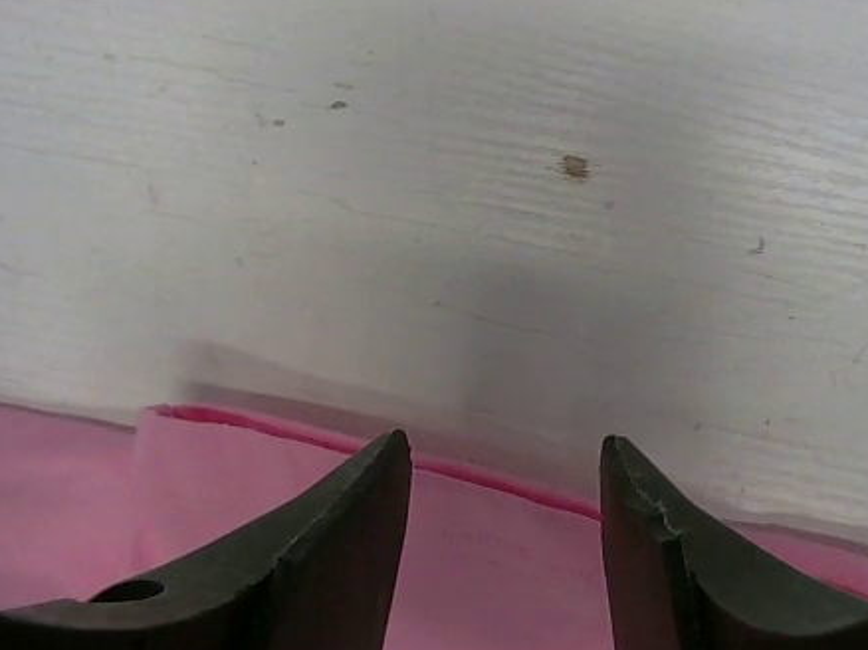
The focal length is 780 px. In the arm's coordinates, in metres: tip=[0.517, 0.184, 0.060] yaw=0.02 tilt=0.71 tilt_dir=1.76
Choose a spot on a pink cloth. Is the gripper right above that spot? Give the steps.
Pink cloth: pixel (26, 508)
Where the gripper would land: (533, 405)
Error right in the picture ~ -0.140 m
Error up in the picture ~ -0.034 m
Picture right, in the arm's axes = (cos(yaw), sin(yaw)) = (cos(0.02), sin(0.02)) = (1.000, 0.020)
Picture up, in the arm's axes = (-sin(yaw), cos(yaw)) = (-0.020, 1.000)
Move = error right * picture right + error up * picture up = -0.140 * (1.000, 0.020) + (-0.034) * (-0.020, 1.000) = (-0.139, -0.037) m
Goal = tip + move = (0.517, 0.184) + (-0.139, -0.037) = (0.378, 0.147) m
Distance to move = sqrt((-0.139)**2 + (-0.037)**2) = 0.144 m
Lined up (within 0.02 m)? 0.144 >= 0.02, so no
